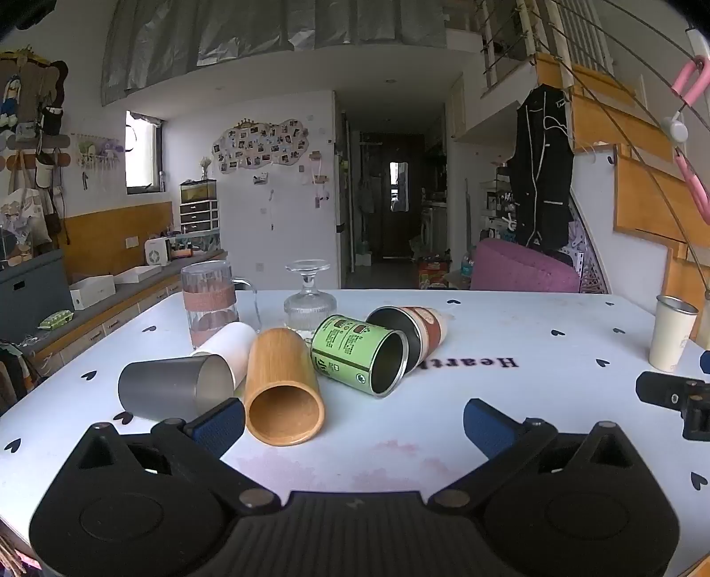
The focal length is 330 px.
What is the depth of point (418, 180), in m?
4.084
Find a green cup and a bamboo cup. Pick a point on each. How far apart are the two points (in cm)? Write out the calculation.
Green cup: at (363, 355), depth ≈ 30.4 cm
Bamboo cup: at (284, 407), depth ≈ 28.7 cm
Gap in the image plane ≈ 8.5 cm
Depth gap = 30.4 − 28.7 = 1.7 cm
Total distance = √(gap in the image plane² + depth gap²) = √(8.5² + 1.7²) = 8.7 cm
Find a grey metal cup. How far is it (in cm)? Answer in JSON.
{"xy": [161, 389], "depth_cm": 25.1}
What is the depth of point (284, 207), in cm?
265.0
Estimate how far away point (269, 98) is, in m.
2.283
